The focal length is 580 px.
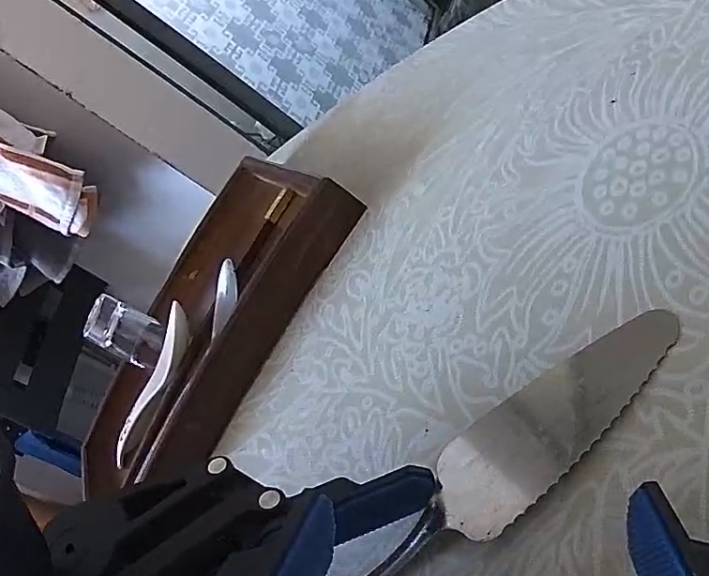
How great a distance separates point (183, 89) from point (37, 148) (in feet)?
0.905

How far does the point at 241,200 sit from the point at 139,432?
0.185m

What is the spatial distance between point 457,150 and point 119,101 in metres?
0.671

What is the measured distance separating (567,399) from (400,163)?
0.600 ft

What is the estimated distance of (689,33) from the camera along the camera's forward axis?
0.184m

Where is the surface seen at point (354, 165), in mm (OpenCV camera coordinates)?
(-1, -73, 342)

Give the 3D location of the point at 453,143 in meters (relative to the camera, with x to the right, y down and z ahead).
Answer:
(0.046, -0.070, 0.269)

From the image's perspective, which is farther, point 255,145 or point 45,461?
point 45,461

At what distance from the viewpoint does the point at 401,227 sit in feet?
0.864

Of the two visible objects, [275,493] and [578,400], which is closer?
[578,400]

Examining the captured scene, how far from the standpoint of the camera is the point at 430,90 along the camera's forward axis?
1.051 ft

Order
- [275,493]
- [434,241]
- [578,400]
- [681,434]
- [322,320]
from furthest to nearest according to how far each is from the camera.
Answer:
1. [322,320]
2. [434,241]
3. [275,493]
4. [578,400]
5. [681,434]

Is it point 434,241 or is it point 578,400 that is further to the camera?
point 434,241

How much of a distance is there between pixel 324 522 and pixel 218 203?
35.7 cm

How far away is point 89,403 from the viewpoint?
1.161 m

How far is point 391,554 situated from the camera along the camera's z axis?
0.543 feet

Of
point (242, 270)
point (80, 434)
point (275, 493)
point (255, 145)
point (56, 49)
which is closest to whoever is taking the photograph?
point (275, 493)

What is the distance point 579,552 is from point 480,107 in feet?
0.696

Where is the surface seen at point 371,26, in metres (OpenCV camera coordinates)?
(0.018, -0.684, 1.407)

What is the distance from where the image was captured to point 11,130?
646 mm

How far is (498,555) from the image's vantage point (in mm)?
140

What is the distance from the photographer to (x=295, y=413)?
0.835 ft

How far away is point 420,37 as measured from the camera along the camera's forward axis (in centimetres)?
157.9
